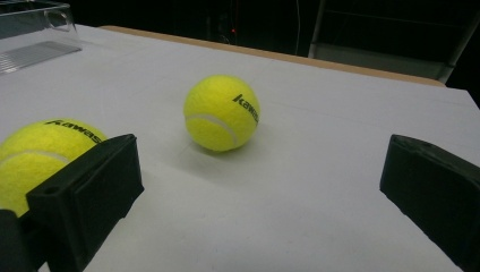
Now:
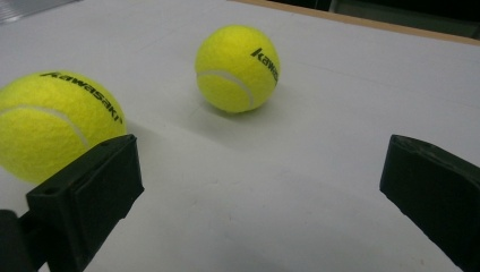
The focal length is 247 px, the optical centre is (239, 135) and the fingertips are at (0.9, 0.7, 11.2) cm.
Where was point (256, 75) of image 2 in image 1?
[238, 117]
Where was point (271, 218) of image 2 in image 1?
[255, 249]
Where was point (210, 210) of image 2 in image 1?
[197, 243]
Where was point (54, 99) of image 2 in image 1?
[57, 144]
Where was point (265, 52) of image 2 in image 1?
[245, 98]
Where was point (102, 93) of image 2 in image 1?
[99, 137]
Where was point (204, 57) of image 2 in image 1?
[191, 102]
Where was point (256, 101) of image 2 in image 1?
[239, 140]
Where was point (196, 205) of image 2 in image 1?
[184, 240]
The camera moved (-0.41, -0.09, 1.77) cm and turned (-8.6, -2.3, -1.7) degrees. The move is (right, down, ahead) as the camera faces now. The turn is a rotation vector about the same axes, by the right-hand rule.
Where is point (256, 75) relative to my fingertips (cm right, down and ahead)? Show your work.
Same point in image 1: (238, 117)
Lens distortion: small
With the camera's turn undone = (238, 117) rotated by (8.6, 2.3, 1.7) degrees = (249, 79)
Disparity in x = 249 − 256 = -7 px, too small to triangulate
Depth by eye ≈ 16.8 cm
Right of the camera = (x − centre x) × depth / focal length = (256 − 239) × 16.8 / 247 = 1.2 cm
Down from the camera = (y − centre y) × depth / focal length = (75 − 135) × 16.8 / 247 = -4.1 cm
From the fingertips = (right, down, depth) − fingertips = (1.2, -4.1, 16.8) − (0.9, 0.7, 11.2) = (0.3, -4.8, 5.6) cm
Between the fingers? no
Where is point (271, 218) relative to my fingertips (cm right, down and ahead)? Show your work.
Same point in image 1: (255, 249)
Lens distortion: small
With the camera's turn undone = (255, 249) rotated by (8.6, 2.3, 1.7) degrees = (261, 207)
Disparity in y = 207 − 218 = -11 px
Pixels from centre = 207 − 135 = 72 px
Depth = (focal length × move down − pixels from centre × move ahead) / disparity = (247 × (-0.09) − 72 × 1.77) / (-11) = (-22.23 − 127.44) / (-11) = -149.67 / (-11) = 13.6 cm
Right of the camera = (x − centre x) × depth / focal length = (271 − 239) × 13.6 / 247 = 1.8 cm
Down from the camera = (y − centre y) × depth / focal length = (218 − 135) × 13.6 / 247 = 4.6 cm
From the fingertips = (right, down, depth) − fingertips = (1.8, 4.6, 13.6) − (0.9, 0.7, 11.2) = (0.9, 3.9, 2.4) cm
Between the fingers? no
